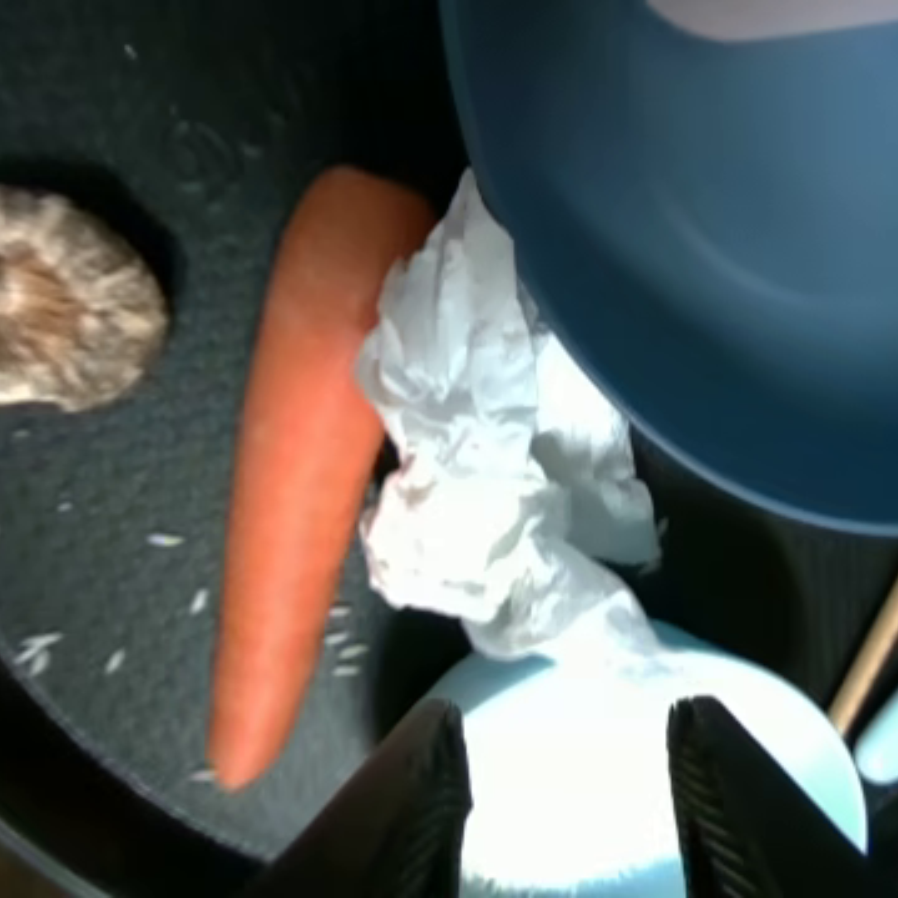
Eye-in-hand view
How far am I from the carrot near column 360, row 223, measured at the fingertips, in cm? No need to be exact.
Estimated at 10 cm.
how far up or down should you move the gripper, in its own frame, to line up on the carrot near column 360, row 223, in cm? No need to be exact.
It's 4 cm up in the gripper's frame.
